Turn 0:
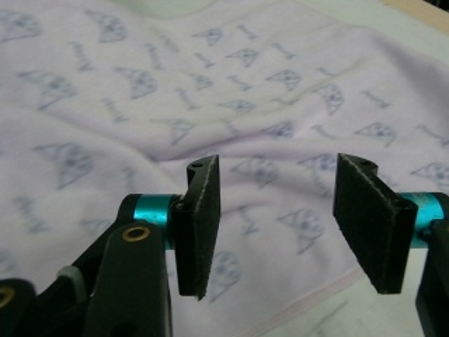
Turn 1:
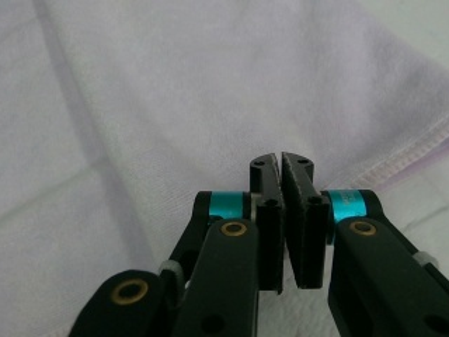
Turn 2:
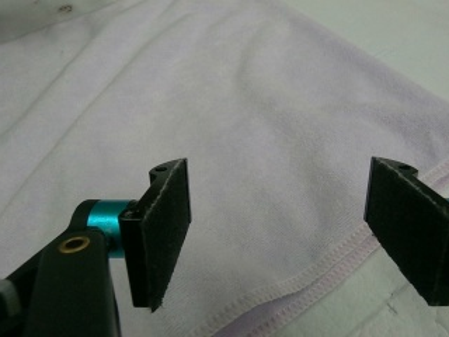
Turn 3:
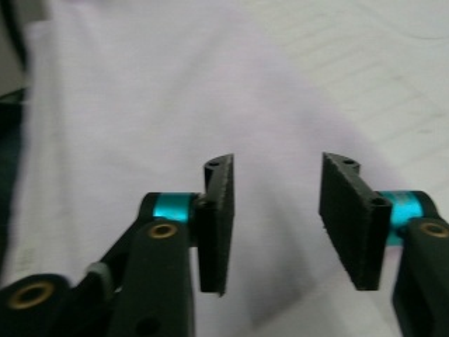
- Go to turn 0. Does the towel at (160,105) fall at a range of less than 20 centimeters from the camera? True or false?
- False
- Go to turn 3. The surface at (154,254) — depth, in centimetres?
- 6.3 centimeters
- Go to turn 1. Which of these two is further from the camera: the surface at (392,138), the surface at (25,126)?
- The surface at (25,126)
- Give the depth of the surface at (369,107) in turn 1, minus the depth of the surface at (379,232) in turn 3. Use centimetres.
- 6.4 centimeters
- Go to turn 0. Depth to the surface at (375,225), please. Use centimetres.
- 8.0 centimeters
